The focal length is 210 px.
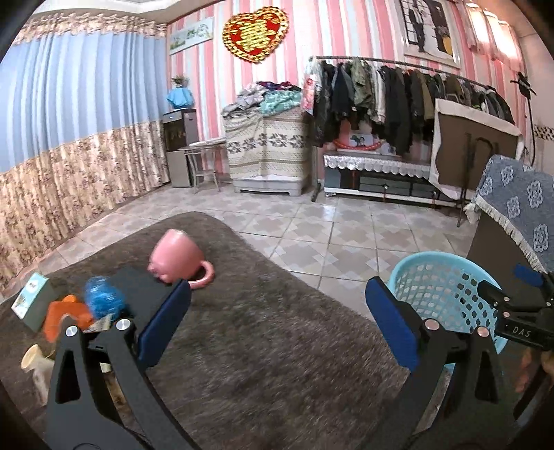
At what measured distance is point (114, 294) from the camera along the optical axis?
0.683 ft

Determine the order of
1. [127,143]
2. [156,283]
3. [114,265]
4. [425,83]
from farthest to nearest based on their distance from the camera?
[127,143]
[425,83]
[114,265]
[156,283]

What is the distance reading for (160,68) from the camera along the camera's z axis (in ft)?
6.81

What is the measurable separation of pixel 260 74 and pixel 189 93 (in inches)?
38.75

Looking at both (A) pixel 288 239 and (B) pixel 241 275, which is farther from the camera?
(A) pixel 288 239

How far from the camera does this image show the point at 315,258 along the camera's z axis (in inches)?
45.73

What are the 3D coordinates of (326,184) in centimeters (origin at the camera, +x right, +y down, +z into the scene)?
(47.0, -33.9, 196.7)

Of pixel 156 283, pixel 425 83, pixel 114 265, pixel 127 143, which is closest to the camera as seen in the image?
pixel 156 283

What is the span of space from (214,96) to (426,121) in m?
2.33

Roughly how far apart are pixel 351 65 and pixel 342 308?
6.219ft

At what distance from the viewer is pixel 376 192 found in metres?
1.80

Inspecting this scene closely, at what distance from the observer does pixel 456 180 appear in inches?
49.93

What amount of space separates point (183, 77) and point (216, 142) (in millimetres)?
1267

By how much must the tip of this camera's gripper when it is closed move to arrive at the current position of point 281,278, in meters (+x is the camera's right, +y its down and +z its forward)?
(0.007, 0.050, 0.178)

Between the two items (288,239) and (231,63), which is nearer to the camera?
(288,239)

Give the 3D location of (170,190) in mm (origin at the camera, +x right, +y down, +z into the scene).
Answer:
(-1360, -380, 2490)

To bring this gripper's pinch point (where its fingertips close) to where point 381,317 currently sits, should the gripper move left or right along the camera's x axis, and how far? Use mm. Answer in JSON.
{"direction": "right", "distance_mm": 50}

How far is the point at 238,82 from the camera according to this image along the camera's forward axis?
210.3 centimetres

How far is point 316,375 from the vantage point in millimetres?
169

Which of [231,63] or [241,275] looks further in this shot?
[231,63]

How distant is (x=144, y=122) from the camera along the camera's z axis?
2.12 metres

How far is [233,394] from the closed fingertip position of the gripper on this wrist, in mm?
141

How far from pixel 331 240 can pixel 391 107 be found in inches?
46.12

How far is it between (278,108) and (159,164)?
5.988 feet

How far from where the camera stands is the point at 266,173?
1993mm

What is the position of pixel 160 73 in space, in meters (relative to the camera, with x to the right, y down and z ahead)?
(-1.609, -2.024, 2.105)

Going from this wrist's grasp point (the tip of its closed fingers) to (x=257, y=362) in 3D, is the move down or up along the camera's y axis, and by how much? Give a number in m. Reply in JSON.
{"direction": "down", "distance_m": 0.113}
